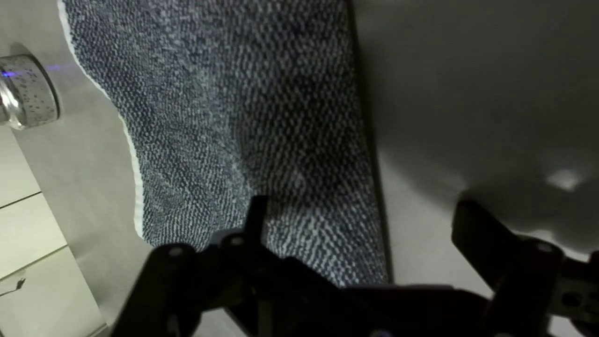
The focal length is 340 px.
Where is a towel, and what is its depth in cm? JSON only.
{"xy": [300, 117], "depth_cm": 16.2}
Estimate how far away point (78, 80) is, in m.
0.348
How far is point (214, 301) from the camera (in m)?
0.115
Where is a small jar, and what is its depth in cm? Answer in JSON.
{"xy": [33, 91], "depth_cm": 37.9}
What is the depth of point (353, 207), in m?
0.174
